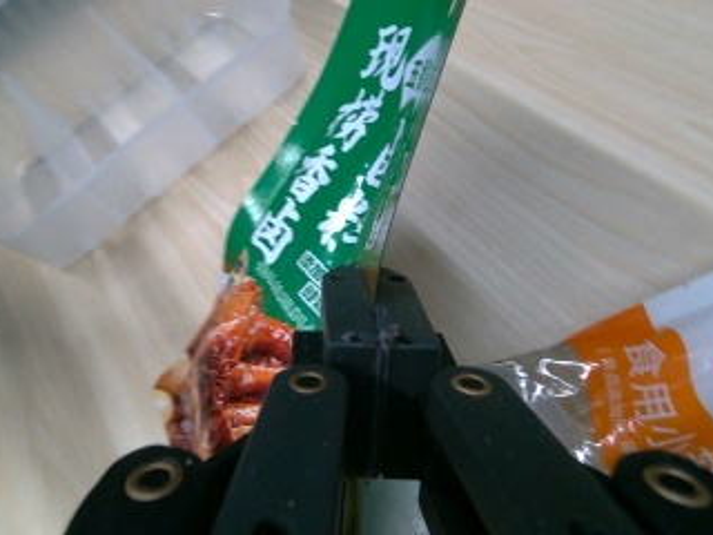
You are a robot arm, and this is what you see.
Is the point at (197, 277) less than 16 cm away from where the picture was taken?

No

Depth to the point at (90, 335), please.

Approximately 27.3 cm.

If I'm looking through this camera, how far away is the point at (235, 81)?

Looks like 28.2 cm.

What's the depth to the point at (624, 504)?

I'd estimate 5.4 cm.

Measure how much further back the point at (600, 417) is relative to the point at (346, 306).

Depth difference is 8.2 cm.

